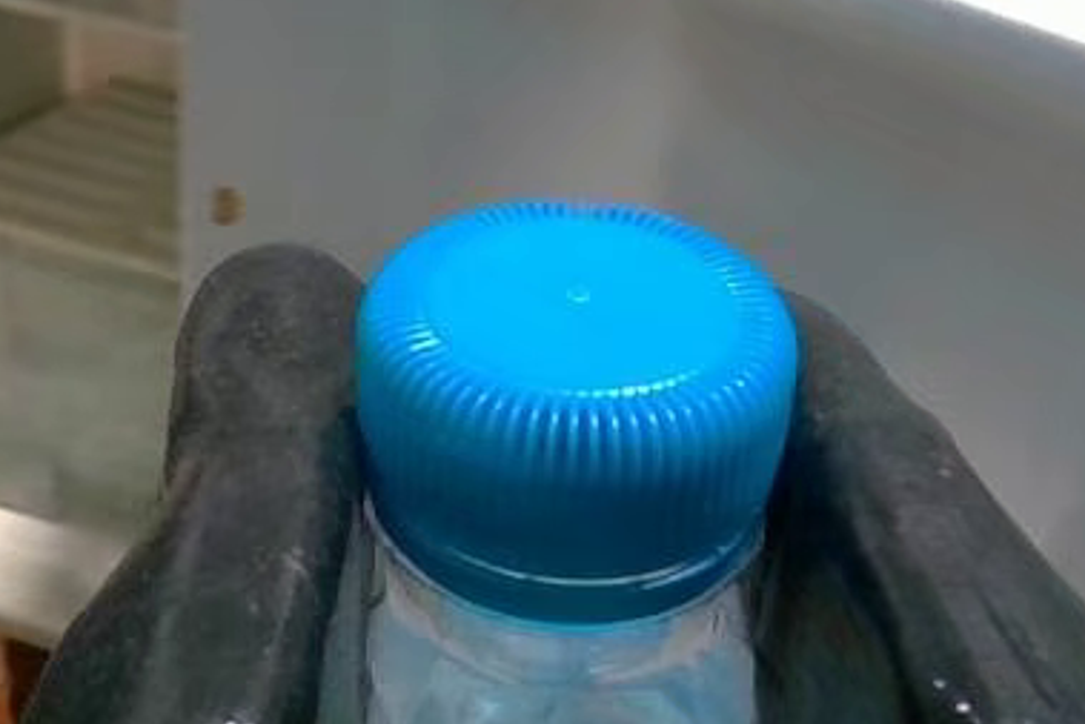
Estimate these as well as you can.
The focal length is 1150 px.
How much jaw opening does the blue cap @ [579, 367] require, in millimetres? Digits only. 27
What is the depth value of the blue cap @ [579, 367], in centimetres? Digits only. 6.9
